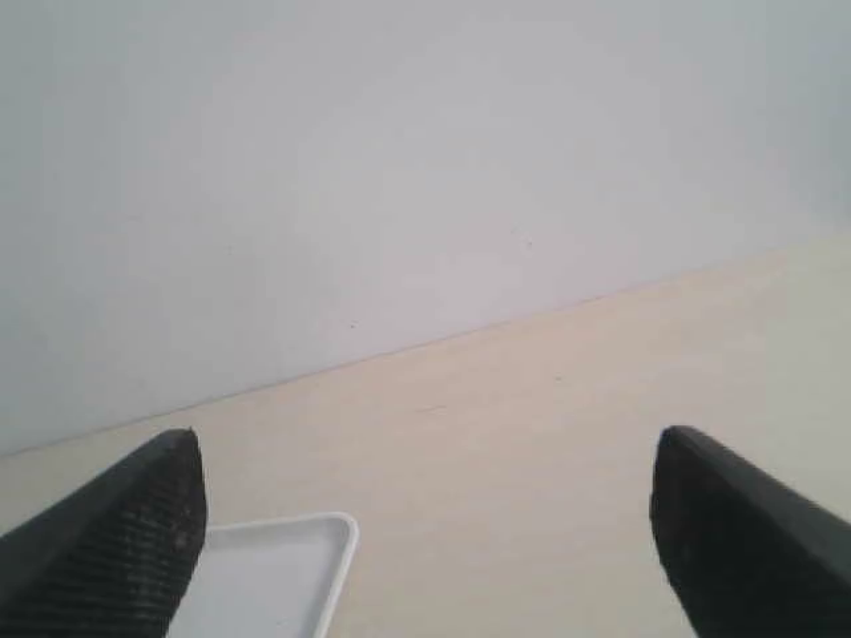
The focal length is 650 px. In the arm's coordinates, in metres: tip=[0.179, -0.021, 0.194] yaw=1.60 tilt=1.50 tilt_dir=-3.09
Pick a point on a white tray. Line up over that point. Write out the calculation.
White tray: pixel (286, 565)
Where the gripper would land: below the image
Error right in the image ≈ -0.167 m
Error up in the image ≈ 0.240 m
Image right, in the arm's axes = (cos(yaw), sin(yaw)) = (cos(1.60), sin(1.60)) = (-0.029, 1.000)
Image up, in the arm's axes = (-sin(yaw), cos(yaw)) = (-1.000, -0.029)
Move = error right * image right + error up * image up = -0.167 * (-0.029, 1.000) + 0.240 * (-1.000, -0.029) = (-0.235, -0.174) m
Target = tip + move = (0.179, -0.021) + (-0.235, -0.174) = (-0.056, -0.195) m
Length of the move = sqrt((-0.235)^2 + (-0.174)^2) = 0.292 m
Lined up before moving (within 0.02 m)? 0.292 >= 0.02, so no
